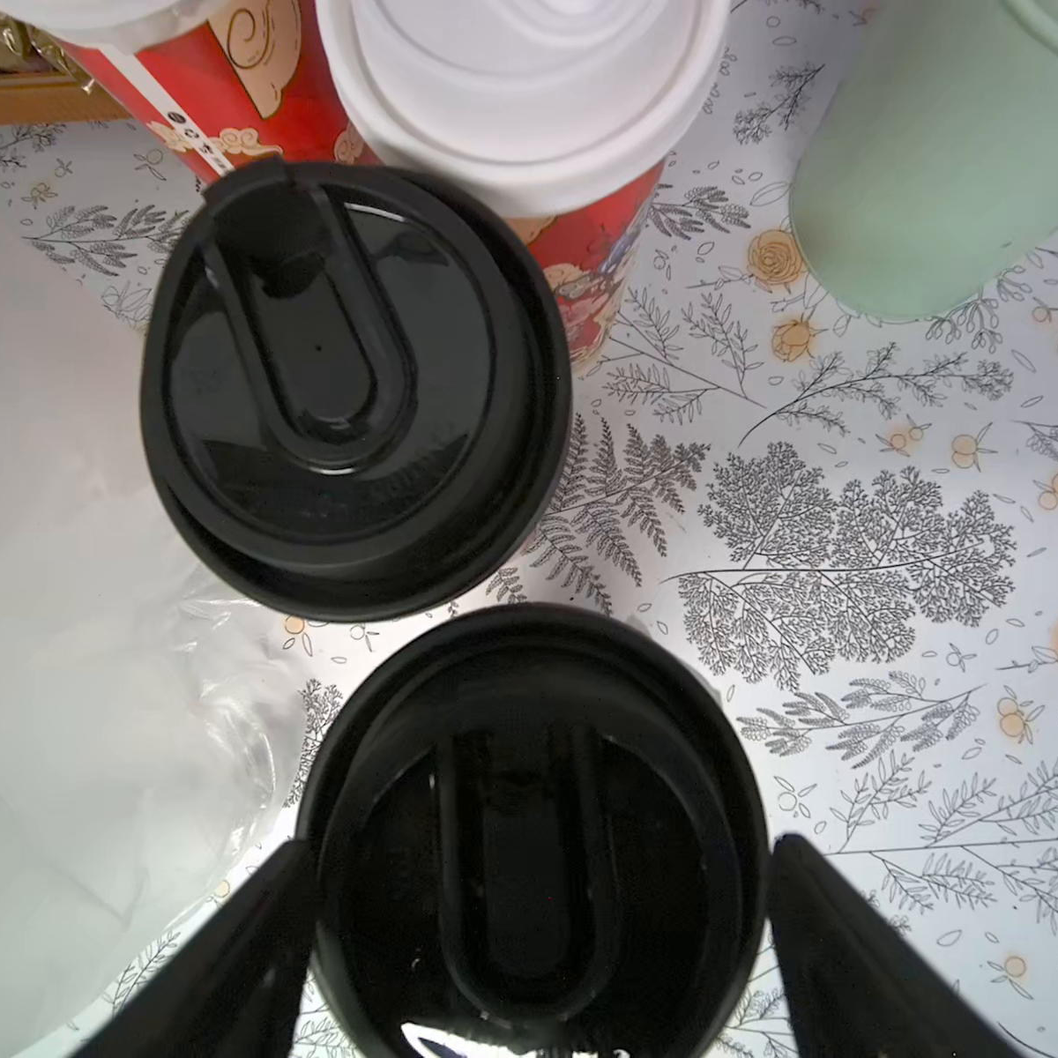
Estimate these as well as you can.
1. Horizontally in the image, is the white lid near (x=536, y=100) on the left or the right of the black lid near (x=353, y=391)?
right
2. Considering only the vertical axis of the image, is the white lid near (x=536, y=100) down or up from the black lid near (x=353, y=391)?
up
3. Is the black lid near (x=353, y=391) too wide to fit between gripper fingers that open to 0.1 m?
no
